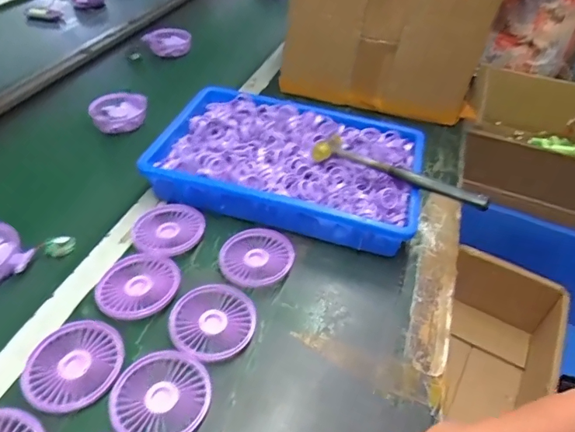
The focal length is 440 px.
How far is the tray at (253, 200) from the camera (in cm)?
65.9
